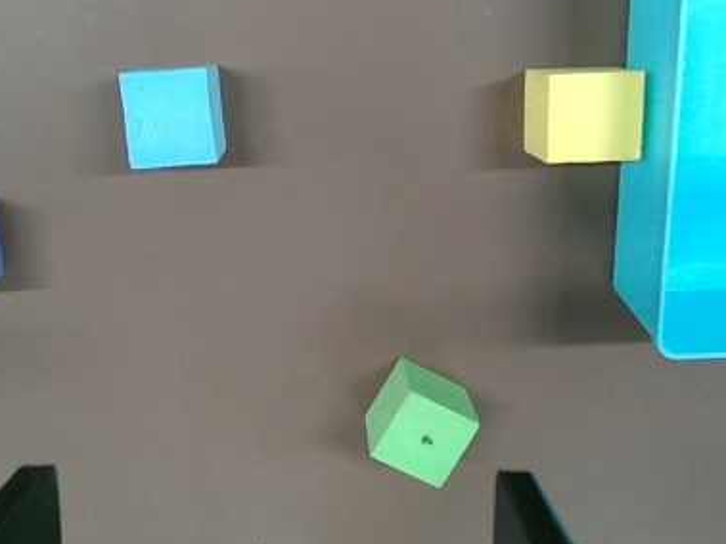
Give the pixel coordinates of the tape.
No tape in view.
Locate the green cube and estimate the distance from the camera (centimetres).
<422, 422>, 55.0 cm
